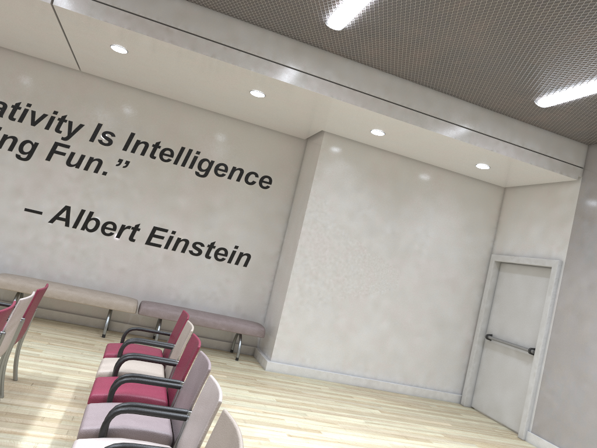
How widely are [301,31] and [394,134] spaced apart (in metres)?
1.97

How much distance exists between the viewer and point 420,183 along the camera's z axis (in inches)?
314

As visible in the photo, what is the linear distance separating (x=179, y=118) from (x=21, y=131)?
7.10 feet

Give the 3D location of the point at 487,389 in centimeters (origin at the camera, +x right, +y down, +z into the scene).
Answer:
(283, 248, 775)

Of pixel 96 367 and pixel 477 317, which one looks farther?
pixel 477 317

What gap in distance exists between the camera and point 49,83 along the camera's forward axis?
7277 millimetres

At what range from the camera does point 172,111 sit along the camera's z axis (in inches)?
305

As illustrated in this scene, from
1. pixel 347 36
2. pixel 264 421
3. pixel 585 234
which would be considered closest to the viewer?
pixel 264 421

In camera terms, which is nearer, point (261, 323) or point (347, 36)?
point (347, 36)

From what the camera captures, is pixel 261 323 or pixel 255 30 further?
pixel 261 323

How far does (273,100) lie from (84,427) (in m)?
4.70

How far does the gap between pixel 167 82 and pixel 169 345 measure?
12.8 feet

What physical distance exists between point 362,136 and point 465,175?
2032 mm

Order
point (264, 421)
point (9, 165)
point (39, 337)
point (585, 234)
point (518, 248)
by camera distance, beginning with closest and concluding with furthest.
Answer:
point (264, 421) < point (39, 337) < point (585, 234) < point (9, 165) < point (518, 248)

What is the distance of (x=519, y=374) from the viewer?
7.22 metres

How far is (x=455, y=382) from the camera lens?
26.7 ft

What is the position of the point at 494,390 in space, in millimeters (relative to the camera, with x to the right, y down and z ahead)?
(2883, 2439, 7597)

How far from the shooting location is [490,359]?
7.84 metres

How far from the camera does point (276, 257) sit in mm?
8203

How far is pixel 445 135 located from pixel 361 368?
3613mm

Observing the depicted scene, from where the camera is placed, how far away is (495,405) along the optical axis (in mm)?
7498

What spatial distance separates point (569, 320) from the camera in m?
6.56

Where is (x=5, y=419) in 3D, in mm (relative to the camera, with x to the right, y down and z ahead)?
(-2120, 1412, 3742)
